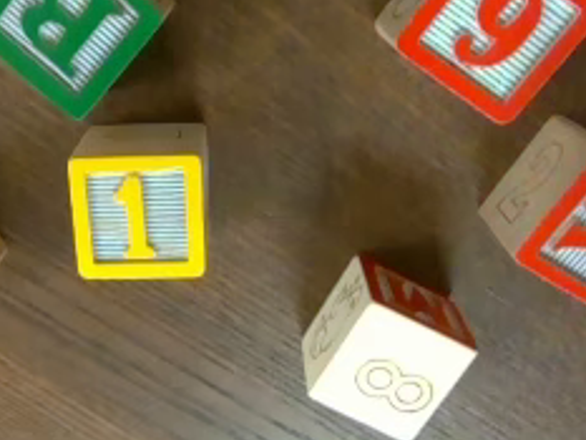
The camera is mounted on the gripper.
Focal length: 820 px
Prompt: Relative to the camera, is the point at 458,426 nearer than the point at 348,292?
Options: No | Yes
Response: No

Prompt: What is the true 3D distance from the point at 13,433 to the point at 348,292?
Options: 3 cm | 5 cm | 24 cm | 11 cm
Response: 11 cm

Prompt: distance camera the point at 345,431
Options: 15 cm | 38 cm | 24 cm
Response: 24 cm

Prompt: Where along the depth axis is the point at 290,230, counting from the camera?
Options: 22 cm | 13 cm
Response: 22 cm

Prompt: How far away does the point at 411,240 sit from the point where this was shot?
Options: 11 cm | 22 cm | 32 cm | 16 cm
Response: 22 cm

Prompt: Depth of the point at 13,433 from the viewer?
Options: 49 cm | 24 cm
Response: 24 cm

